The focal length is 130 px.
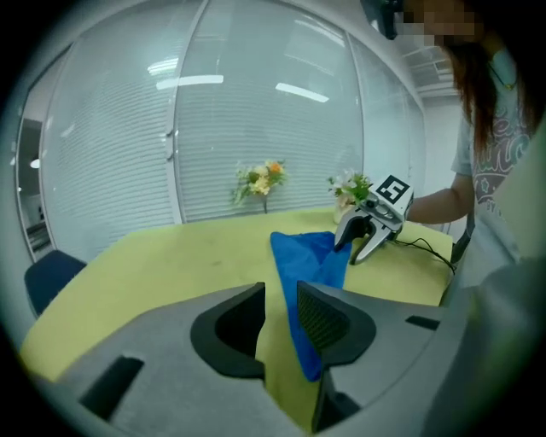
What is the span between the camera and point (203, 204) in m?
0.490

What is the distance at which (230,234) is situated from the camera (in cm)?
36.8

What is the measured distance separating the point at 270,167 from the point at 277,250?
33.2 cm

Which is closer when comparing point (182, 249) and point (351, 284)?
point (351, 284)

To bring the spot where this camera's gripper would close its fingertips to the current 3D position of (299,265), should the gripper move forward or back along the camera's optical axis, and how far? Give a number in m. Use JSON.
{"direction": "forward", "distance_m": 0.112}

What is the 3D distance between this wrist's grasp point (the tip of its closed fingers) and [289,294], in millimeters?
81

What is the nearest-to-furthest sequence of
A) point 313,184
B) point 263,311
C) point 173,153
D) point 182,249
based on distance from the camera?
point 263,311 → point 182,249 → point 173,153 → point 313,184

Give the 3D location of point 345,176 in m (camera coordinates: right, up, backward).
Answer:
(0.220, 0.133, -0.371)

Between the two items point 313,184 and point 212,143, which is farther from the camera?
point 313,184

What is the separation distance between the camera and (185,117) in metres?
0.362

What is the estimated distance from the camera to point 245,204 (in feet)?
1.797

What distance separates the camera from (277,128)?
0.505 meters

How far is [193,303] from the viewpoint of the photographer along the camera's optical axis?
2.56 inches

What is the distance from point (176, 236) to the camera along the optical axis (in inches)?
13.38

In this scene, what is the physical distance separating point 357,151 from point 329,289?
0.912m

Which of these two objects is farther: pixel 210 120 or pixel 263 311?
pixel 210 120

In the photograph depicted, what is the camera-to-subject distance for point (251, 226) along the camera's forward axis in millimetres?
424

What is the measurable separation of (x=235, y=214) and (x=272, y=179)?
21.8cm

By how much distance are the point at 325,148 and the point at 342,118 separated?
0.252m

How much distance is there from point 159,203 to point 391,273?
74.4cm

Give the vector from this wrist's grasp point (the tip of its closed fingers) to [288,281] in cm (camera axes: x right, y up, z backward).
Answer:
(1.2, -4.7, -8.0)

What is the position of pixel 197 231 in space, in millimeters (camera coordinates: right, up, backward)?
(-257, -45, -380)

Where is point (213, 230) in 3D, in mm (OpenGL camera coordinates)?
(-206, -40, -398)

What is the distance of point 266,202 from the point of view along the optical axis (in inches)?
22.85

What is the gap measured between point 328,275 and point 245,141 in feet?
1.790

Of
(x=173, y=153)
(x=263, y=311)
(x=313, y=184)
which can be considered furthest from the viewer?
(x=313, y=184)

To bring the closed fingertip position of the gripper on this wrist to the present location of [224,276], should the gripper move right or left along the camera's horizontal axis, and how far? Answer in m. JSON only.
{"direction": "left", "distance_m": 0.097}
